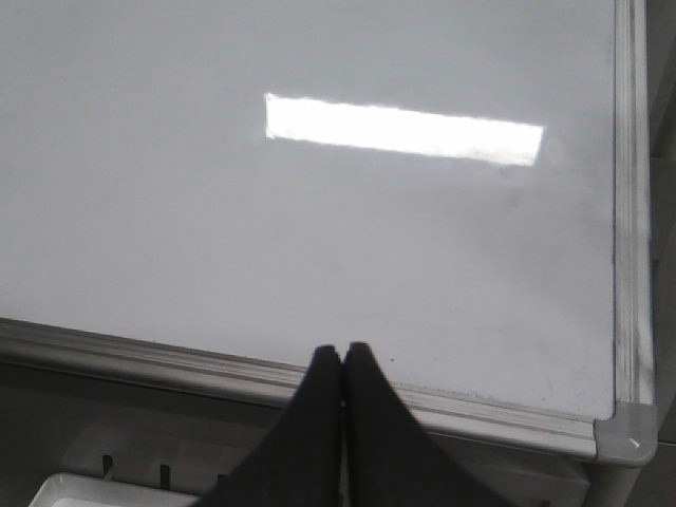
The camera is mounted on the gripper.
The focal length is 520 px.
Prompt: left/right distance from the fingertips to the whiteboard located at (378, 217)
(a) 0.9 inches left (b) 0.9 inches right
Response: b

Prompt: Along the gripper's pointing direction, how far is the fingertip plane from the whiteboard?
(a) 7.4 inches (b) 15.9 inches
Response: a

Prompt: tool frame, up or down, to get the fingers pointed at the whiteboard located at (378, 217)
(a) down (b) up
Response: a

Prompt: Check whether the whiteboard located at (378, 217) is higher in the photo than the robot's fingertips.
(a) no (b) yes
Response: b

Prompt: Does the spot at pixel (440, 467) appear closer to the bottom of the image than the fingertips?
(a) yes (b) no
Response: a

